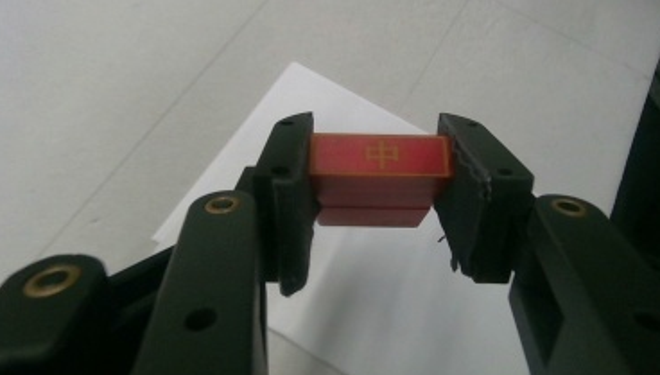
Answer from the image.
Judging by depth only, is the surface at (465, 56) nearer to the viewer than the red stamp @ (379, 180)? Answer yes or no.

no

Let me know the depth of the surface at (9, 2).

about 20.2cm

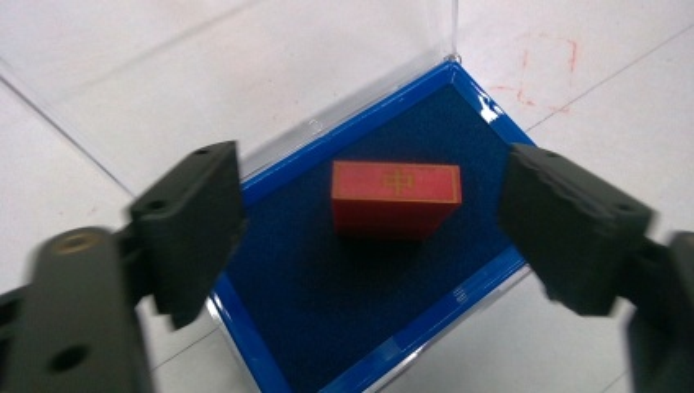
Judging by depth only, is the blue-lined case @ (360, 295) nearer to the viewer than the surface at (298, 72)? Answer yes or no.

yes

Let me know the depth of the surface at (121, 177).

about 15.3cm

